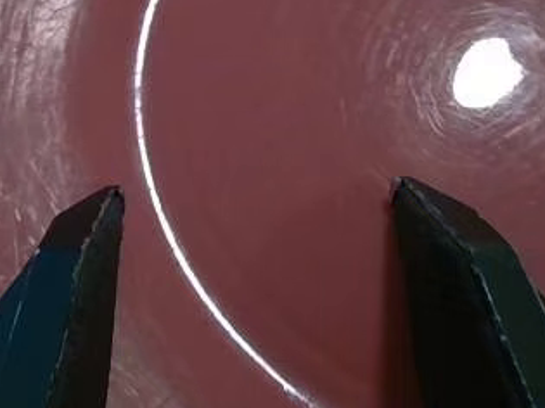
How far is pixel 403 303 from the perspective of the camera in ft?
0.355

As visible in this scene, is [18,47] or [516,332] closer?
[516,332]

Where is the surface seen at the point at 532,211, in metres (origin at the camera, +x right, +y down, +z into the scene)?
(0.039, 0.001, 0.113)

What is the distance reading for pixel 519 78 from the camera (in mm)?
118

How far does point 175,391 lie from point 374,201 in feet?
0.136

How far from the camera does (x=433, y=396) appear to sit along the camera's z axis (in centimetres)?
9.5

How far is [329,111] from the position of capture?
0.380ft

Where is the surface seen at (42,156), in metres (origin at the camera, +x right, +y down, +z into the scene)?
(-0.036, -0.007, 0.107)

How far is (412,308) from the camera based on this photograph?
10.6 cm

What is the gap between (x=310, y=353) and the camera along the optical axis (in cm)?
10.6

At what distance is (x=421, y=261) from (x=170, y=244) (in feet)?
0.121

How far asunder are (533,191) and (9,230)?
0.261 ft

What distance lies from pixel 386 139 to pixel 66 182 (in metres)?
0.051

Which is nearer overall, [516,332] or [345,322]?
[516,332]

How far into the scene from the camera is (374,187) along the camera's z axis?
0.371ft

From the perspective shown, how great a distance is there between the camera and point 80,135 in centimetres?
11.0

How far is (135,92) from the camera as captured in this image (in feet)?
0.380

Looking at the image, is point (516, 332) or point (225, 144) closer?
point (516, 332)

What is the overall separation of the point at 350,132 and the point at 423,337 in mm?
34

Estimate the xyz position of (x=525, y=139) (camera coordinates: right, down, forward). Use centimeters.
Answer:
(4.0, -1.1, 11.6)
